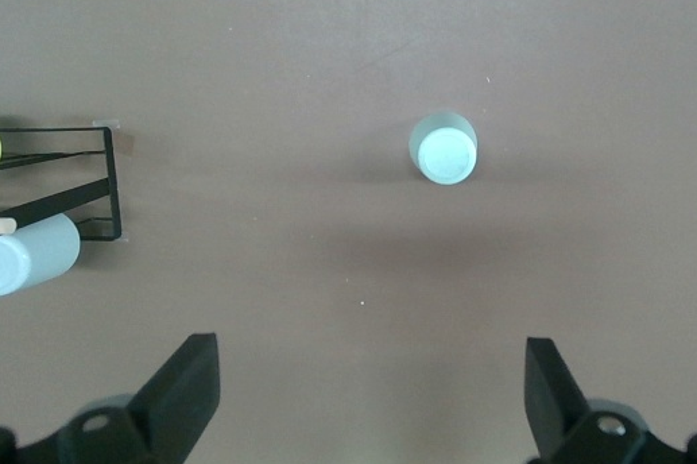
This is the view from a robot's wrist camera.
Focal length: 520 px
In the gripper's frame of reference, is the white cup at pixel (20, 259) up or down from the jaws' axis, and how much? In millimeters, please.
Down: 62 mm.
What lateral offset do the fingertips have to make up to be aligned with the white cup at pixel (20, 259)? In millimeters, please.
Left: 332 mm.
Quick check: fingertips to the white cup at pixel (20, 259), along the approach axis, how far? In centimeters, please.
About 29.0 cm.
